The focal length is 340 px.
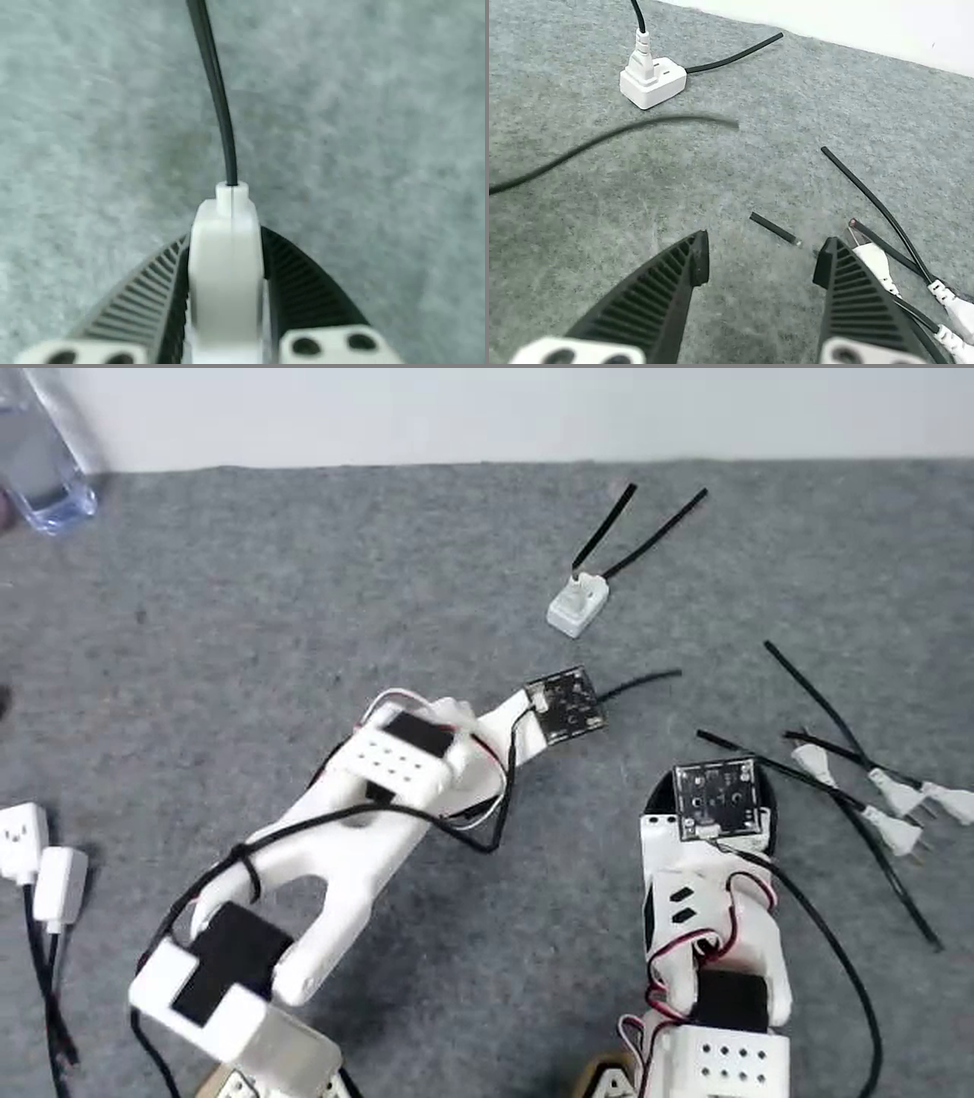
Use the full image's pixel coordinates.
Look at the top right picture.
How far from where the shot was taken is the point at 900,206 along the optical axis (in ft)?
0.806

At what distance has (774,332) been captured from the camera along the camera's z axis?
180 millimetres

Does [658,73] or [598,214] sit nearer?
[598,214]

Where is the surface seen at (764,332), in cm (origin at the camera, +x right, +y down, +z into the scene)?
(1.4, 7.8, 17.9)

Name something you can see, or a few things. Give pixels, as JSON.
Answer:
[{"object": "short black cord scrap", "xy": [775, 228]}]

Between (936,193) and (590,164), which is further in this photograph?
(936,193)

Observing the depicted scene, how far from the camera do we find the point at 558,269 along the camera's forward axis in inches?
7.08

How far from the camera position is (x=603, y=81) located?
0.267 metres

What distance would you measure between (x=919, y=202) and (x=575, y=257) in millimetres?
231

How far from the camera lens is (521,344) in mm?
158

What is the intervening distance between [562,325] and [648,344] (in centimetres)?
11.0

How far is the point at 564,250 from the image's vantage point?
186 mm

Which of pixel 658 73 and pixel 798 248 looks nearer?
pixel 798 248

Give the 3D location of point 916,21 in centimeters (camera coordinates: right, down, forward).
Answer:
(20.8, -18.7, 39.9)

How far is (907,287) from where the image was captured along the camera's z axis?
8.20 inches

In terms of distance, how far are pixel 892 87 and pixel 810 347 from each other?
0.265 meters

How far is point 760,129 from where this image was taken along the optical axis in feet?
0.876

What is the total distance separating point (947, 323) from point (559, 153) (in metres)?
0.259
